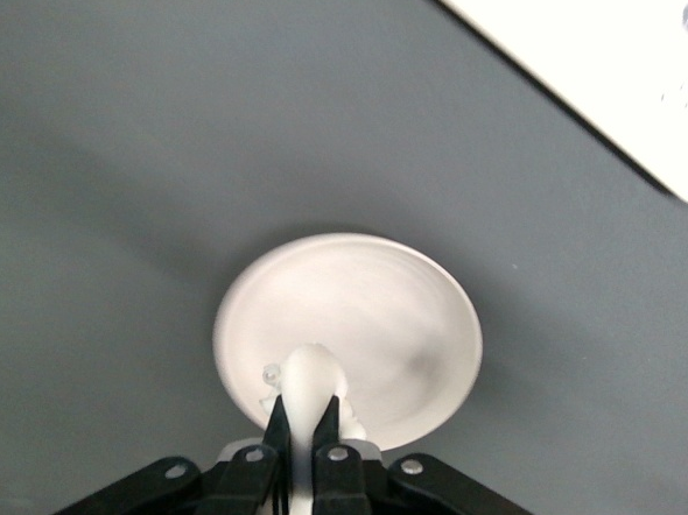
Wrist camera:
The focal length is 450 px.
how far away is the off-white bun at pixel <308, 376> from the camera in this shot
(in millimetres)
147 millimetres
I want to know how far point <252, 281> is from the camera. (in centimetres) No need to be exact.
33 centimetres
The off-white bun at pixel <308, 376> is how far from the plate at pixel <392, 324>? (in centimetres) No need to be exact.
22 centimetres
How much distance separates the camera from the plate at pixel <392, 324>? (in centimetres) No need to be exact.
36 centimetres
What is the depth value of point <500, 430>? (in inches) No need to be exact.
16 inches
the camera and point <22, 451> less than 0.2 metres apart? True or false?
false
